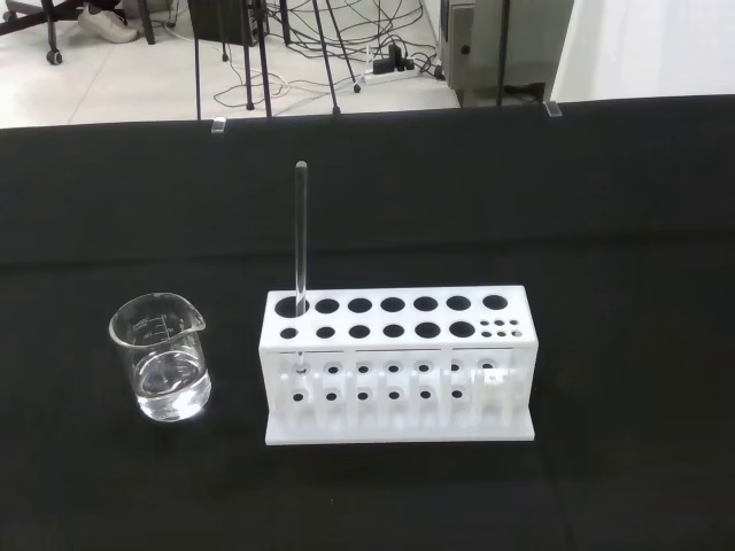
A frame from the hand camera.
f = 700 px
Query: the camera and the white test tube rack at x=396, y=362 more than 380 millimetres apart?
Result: Yes
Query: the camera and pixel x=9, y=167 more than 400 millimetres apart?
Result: Yes
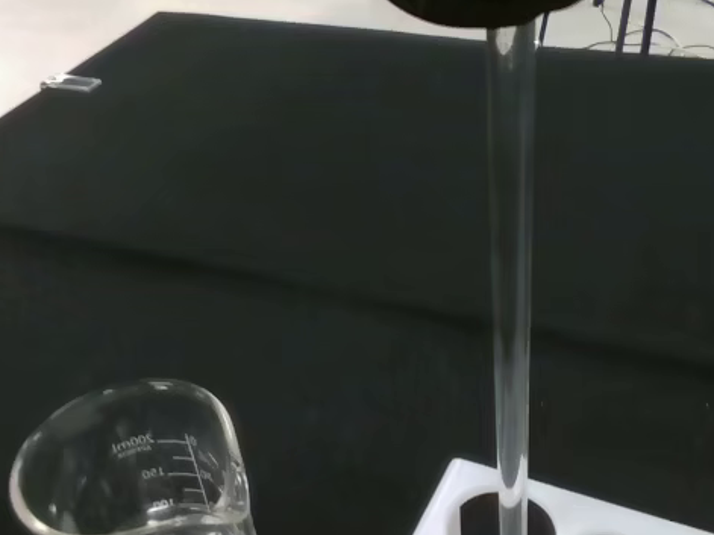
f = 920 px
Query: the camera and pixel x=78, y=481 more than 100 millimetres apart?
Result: Yes
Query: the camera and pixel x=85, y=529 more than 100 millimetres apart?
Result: Yes
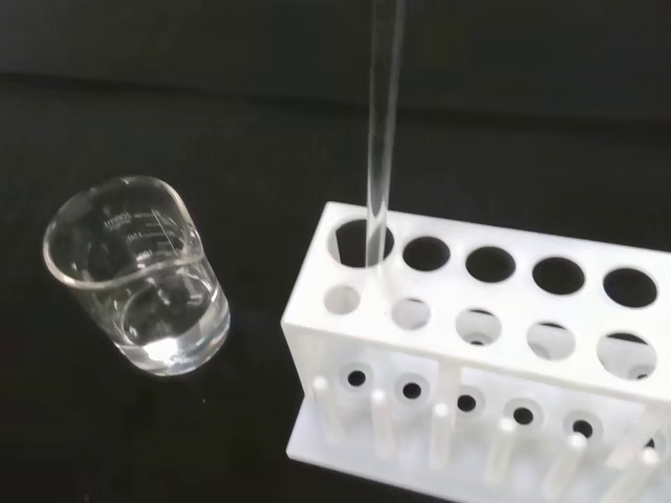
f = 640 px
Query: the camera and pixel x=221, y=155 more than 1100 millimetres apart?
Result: No
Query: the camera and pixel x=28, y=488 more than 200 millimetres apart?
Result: Yes
